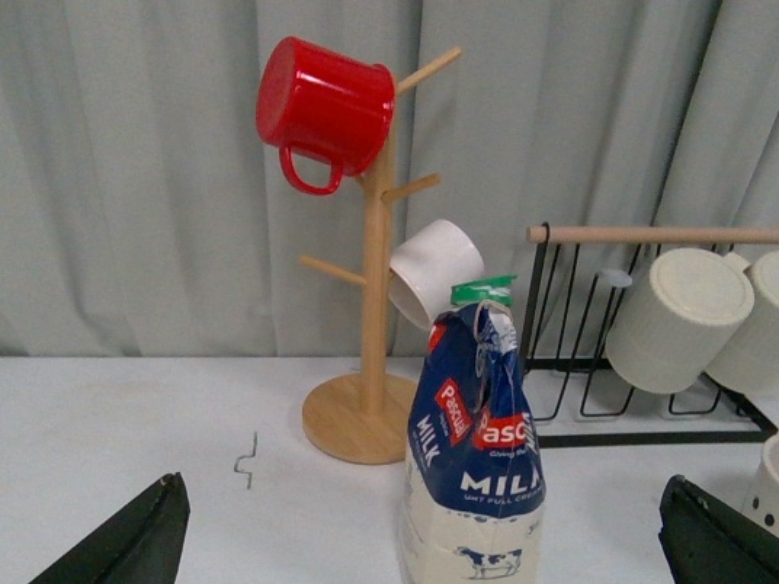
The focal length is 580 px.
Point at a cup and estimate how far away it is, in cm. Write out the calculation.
Position in the image: (326, 105)
Endpoints: (257, 101), (384, 142)
Span in pixels = √((384 - 257)² + (142 - 101)²) = 133 px
Physical span ≈ 8.8 cm
Distance from the camera = focal length × physical span / span in pixels = 580 × 8.8 / 133 = 38.4 cm
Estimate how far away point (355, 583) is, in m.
0.391
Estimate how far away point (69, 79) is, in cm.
45.3
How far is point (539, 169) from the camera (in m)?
0.517
